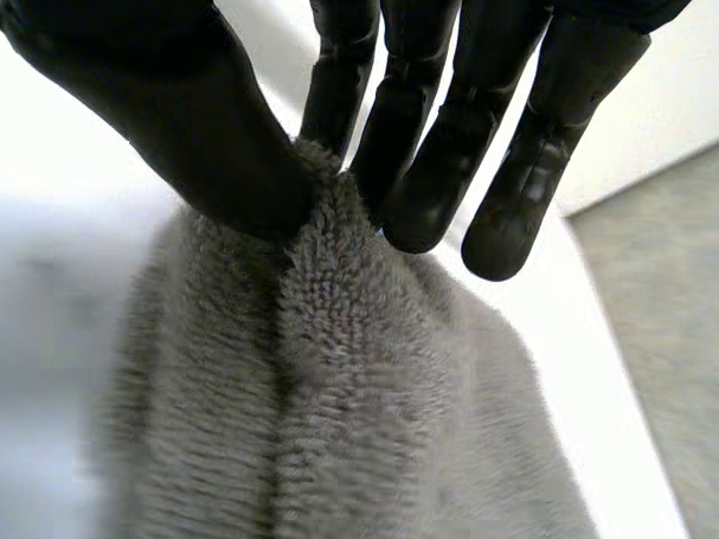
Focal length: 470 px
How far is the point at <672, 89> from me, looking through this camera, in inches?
25.7 in

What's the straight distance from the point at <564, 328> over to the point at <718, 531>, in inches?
11.0 in

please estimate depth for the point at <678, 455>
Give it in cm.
57.2 cm

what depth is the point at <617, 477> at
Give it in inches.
17.3 in

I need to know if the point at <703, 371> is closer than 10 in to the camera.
No

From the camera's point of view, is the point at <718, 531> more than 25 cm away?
Yes

